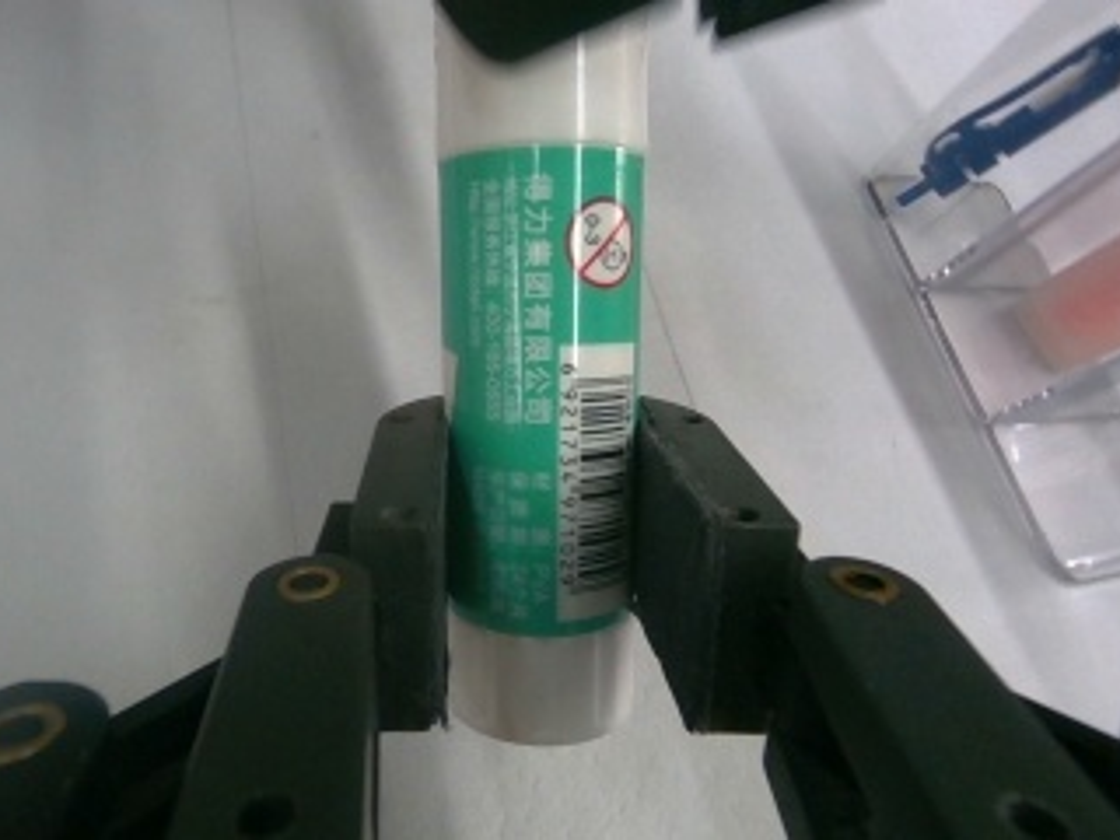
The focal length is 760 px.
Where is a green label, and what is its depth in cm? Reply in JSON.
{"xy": [540, 201], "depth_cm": 7.5}
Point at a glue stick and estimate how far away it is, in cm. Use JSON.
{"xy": [540, 117], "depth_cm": 7.5}
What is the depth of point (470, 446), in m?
0.086
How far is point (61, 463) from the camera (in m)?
0.133
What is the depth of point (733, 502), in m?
0.072
